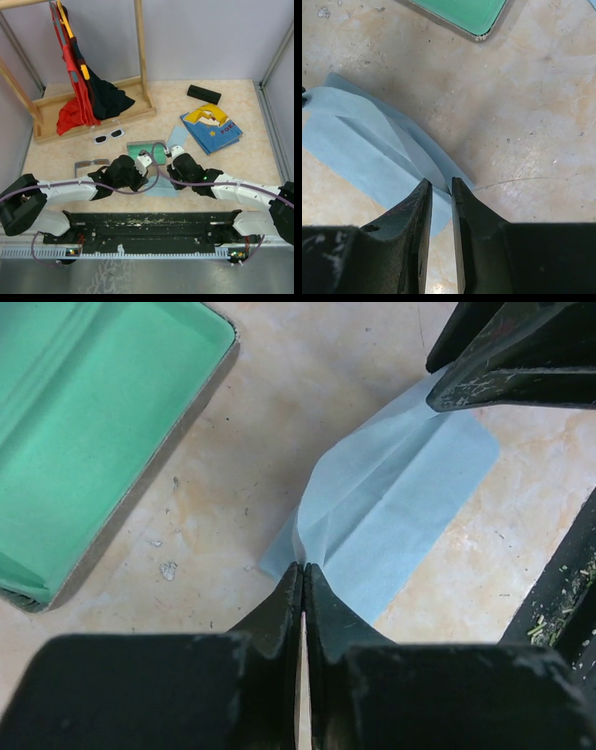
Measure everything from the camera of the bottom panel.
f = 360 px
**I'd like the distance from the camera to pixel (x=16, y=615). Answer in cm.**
17.1cm

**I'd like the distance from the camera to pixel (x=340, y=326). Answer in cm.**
19.4cm

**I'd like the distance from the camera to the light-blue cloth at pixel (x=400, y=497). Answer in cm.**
19.3cm

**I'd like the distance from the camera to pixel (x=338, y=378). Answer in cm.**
19.2cm

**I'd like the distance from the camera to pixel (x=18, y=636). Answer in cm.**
17.1cm

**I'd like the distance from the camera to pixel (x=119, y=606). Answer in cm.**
17.6cm

